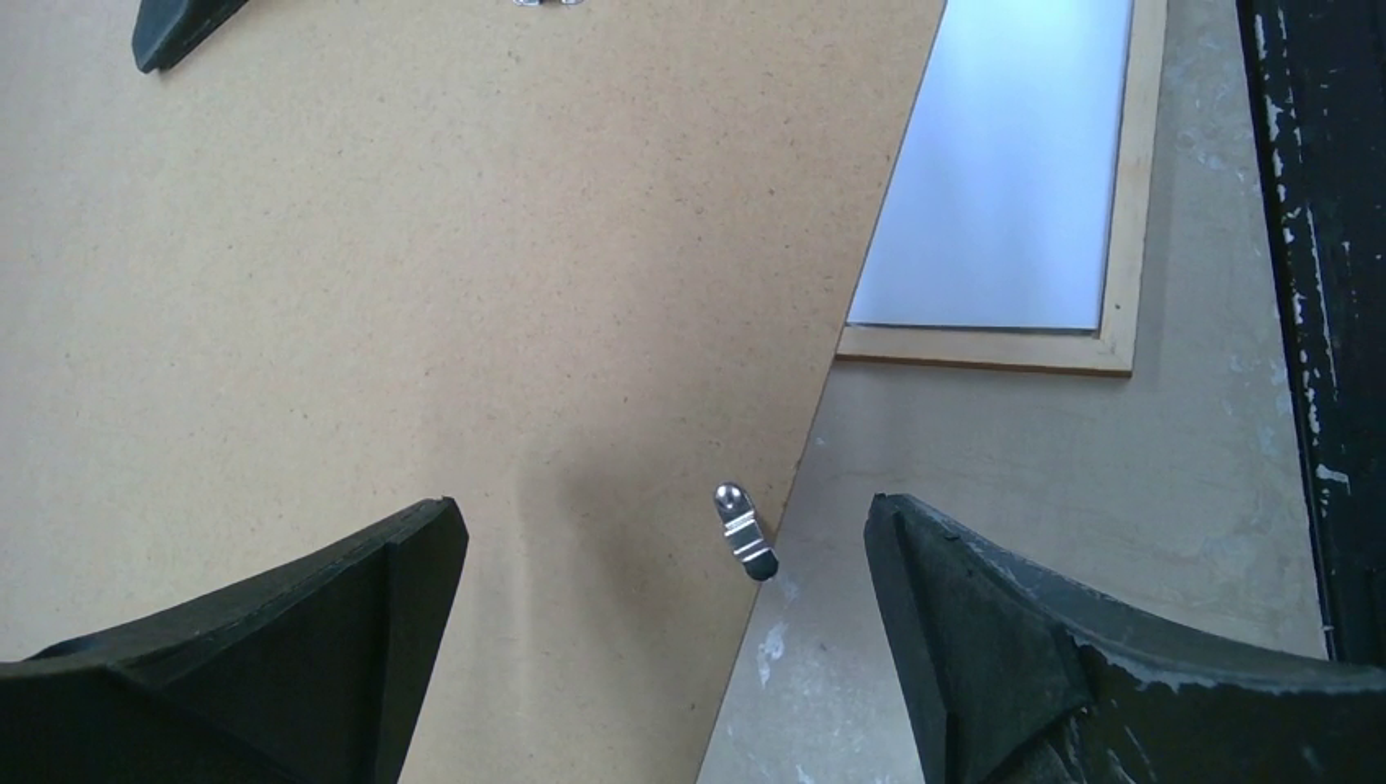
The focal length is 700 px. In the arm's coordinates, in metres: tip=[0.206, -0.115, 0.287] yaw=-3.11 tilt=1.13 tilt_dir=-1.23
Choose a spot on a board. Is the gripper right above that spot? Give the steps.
Board: at (409, 294)
Going straight down, the gripper lands at: (666, 517)
Error right in the picture ≈ -0.066 m
Error up in the picture ≈ 0.056 m
Picture right, in the arm's axes = (cos(yaw), sin(yaw)) = (cos(-3.11), sin(-3.11)) = (-1.000, -0.032)
Picture up, in the arm's axes = (-sin(yaw), cos(yaw)) = (0.032, -1.000)
Move = error right × picture right + error up × picture up = -0.066 × (-1.000, -0.032) + 0.056 × (0.032, -1.000) = (0.068, -0.054) m
Target = tip + move = (0.206, -0.115) + (0.068, -0.054) = (0.274, -0.169) m
Length of the move = √(0.068² + (-0.054)²) = 0.087 m
Lined up (within 0.02 m)? 0.087 ≥ 0.02, so no
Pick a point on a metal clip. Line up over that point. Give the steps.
Metal clip: at (739, 526)
Going straight down, the gripper lands at: (666, 517)
Error right in the picture ≈ 0.019 m
Error up in the picture ≈ -0.003 m
Picture right, in the arm's axes = (cos(yaw), sin(yaw)) = (cos(-3.11), sin(-3.11)) = (-1.000, -0.032)
Picture up, in the arm's axes = (-sin(yaw), cos(yaw)) = (0.032, -1.000)
Move = error right × picture right + error up × picture up = 0.019 × (-1.000, -0.032) + (-0.003) × (0.032, -1.000) = (-0.019, 0.002) m
Target = tip + move = (0.206, -0.115) + (-0.019, 0.002) = (0.187, -0.113) m
Length of the move = √((-0.019)² + 0.002²) = 0.019 m
Already lined up (within 0.02 m)? 0.019 < 0.02, so yes
